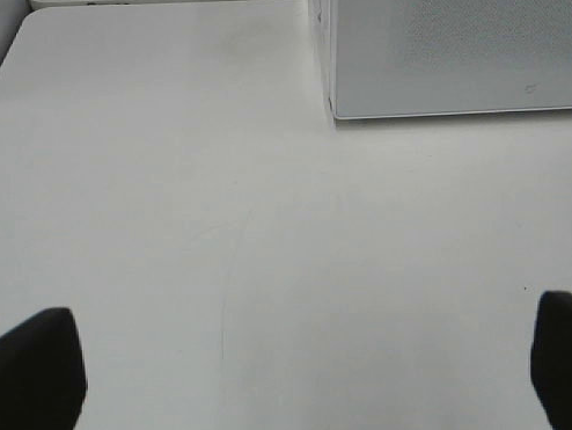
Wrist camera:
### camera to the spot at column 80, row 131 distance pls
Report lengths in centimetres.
I'd estimate 55.4 cm.

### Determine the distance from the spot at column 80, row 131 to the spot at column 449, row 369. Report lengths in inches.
It comes to 15.6 in.

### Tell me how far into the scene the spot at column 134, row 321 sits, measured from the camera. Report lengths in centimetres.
It's about 41.3 cm away.

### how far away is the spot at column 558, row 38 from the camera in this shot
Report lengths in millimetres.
That's 470 mm.

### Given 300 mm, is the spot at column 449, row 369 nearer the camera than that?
no

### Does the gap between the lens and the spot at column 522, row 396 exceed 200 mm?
yes

